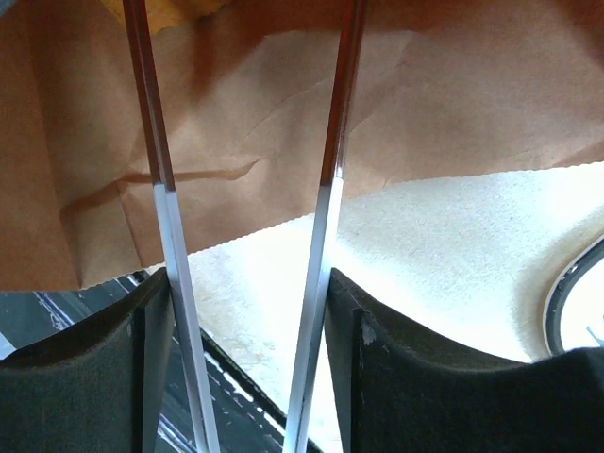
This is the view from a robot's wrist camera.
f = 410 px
If the paper bag at [475, 87] were picked up and set down at the strawberry-printed tray at [595, 311], which way would it have moved across the image: left or right?
Answer:
right
Image-space vertical direction needed to move the strawberry-printed tray at [595, 311] onto the paper bag at [475, 87]: up or down?
Answer:
up
